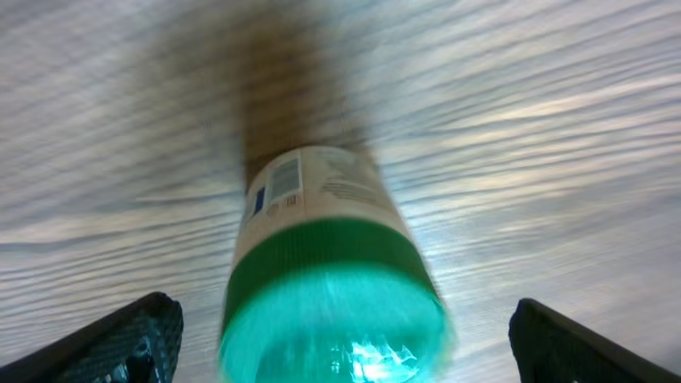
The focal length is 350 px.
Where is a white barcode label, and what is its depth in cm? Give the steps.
Pixel: (284, 176)
Opposite edges: (268, 186), (300, 173)
Apparent span = √((300 - 268)² + (186 - 173)²) = 35 px
Real span ≈ 1.4 cm
Distance = focal length × real span / apparent span = 350 × 1.4 / 35 = 14.0 cm
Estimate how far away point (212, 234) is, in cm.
17.2
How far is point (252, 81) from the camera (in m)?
0.141
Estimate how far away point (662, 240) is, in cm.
21.8
